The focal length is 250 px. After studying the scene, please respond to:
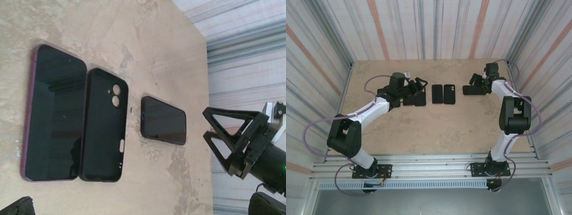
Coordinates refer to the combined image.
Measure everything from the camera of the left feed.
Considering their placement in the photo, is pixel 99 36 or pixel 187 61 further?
pixel 187 61

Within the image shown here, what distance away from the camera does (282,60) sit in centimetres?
68.0

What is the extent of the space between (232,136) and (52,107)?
9.74 inches

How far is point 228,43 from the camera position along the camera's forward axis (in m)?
0.75

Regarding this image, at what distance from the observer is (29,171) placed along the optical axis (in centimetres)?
23.6

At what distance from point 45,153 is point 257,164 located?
0.29 meters

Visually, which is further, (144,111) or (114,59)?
(144,111)

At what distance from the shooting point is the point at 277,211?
0.257 feet

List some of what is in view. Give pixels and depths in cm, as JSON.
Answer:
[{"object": "purple-rimmed phone", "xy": [53, 114], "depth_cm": 26.8}, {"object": "blue phone", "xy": [164, 120], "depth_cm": 46.1}]

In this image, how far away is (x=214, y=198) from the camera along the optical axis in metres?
0.71

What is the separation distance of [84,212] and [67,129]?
10.5 centimetres

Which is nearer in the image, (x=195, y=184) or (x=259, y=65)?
(x=195, y=184)

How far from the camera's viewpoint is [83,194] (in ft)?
0.96

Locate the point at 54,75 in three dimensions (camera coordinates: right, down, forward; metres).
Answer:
(-0.099, -0.036, 0.275)

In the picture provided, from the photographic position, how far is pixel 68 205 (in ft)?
0.90

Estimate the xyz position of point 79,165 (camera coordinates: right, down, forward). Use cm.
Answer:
(-7.6, 7.0, 28.9)

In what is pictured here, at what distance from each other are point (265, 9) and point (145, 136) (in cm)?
45.7

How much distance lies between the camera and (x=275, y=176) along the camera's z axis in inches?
13.51
